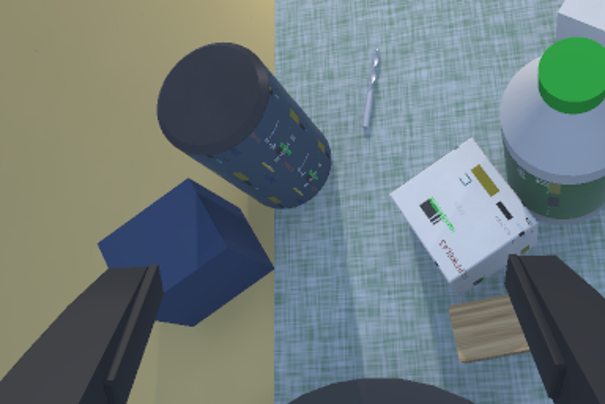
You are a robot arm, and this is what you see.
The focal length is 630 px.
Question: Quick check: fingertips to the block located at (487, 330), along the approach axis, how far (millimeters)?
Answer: Around 159 millimeters to go.

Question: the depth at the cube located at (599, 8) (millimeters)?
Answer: It's about 386 millimeters away.

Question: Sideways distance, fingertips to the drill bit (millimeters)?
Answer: 28 millimeters right, roughly.

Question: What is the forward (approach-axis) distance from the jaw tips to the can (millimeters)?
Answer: The can is 199 millimeters ahead.

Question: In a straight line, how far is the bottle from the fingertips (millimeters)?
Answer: About 187 millimeters.

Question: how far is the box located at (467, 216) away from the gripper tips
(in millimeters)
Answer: I estimate 230 millimeters.

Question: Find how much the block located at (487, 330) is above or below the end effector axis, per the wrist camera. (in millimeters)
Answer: 165 millimeters down in the wrist view.

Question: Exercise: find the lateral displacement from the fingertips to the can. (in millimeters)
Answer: Probably 46 millimeters left.

